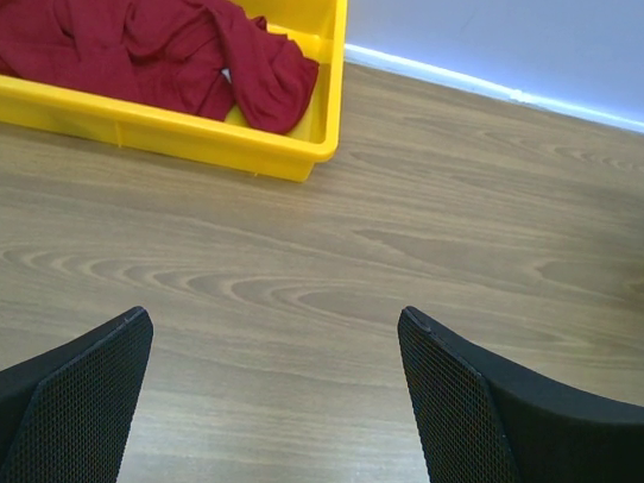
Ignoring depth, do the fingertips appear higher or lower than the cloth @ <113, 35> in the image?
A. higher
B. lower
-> B.
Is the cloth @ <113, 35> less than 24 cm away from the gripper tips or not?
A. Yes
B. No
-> B.
